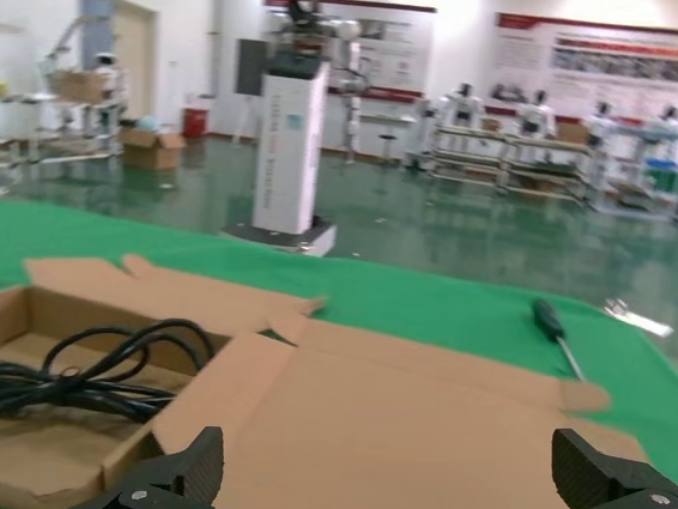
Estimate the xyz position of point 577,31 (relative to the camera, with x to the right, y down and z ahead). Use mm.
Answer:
(3004, -2801, 5698)

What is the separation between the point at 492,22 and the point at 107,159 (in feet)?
16.413

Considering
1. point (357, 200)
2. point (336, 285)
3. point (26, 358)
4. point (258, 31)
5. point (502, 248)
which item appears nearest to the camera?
point (26, 358)

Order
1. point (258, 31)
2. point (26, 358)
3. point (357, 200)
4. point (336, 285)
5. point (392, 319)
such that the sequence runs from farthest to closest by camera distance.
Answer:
point (258, 31) → point (357, 200) → point (336, 285) → point (392, 319) → point (26, 358)

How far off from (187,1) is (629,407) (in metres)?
7.334

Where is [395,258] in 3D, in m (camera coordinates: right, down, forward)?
(0.410, 0.024, 3.366)

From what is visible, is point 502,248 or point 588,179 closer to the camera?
point 502,248

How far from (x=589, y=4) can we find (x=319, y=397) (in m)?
6.926

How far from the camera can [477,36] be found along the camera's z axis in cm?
599.7

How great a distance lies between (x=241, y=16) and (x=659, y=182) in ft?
19.332

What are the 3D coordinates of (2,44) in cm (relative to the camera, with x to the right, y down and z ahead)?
(-335.4, -209.7, 469.3)

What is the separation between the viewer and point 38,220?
0.828 m

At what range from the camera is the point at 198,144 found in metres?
6.790

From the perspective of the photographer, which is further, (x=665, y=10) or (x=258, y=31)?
(x=258, y=31)

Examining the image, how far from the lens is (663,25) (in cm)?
549.5

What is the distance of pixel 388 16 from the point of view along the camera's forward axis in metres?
6.146

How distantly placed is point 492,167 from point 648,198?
6.086ft

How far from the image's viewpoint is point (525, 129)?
5943mm

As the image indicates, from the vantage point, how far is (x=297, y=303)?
63.0 centimetres

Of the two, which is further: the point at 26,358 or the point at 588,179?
the point at 588,179

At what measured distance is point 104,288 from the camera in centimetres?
52.1

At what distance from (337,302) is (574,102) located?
21.027ft

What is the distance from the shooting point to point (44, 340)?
0.482 metres
